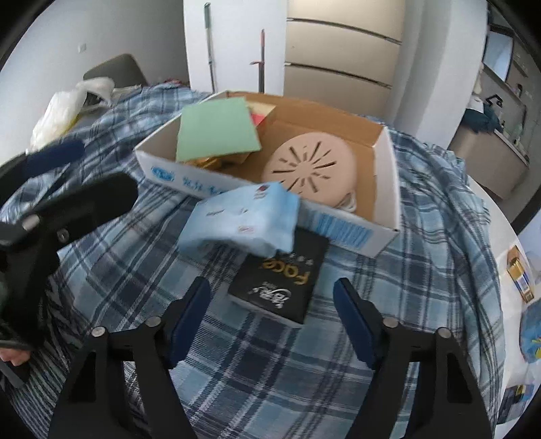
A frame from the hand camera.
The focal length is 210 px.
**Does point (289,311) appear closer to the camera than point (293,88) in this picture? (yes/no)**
yes

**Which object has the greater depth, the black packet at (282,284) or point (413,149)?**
point (413,149)

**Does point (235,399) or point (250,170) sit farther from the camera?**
point (250,170)

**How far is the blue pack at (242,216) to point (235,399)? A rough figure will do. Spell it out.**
eleven centimetres

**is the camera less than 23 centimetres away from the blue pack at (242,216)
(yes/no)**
yes

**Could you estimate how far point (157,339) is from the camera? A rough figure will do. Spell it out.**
six centimetres

